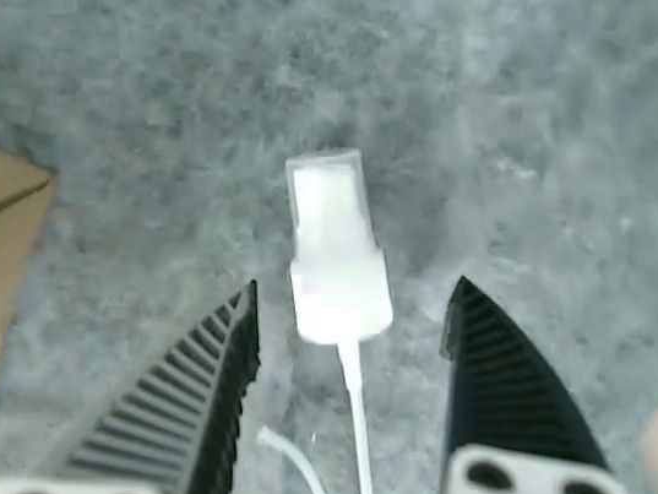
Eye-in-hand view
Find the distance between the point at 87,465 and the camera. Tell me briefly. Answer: About 8.0 cm.
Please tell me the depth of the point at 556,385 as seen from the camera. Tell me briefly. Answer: It's roughly 9.6 cm from the lens.
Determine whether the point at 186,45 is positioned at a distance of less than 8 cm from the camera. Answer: nope
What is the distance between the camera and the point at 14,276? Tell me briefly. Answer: It's 14.1 cm away.
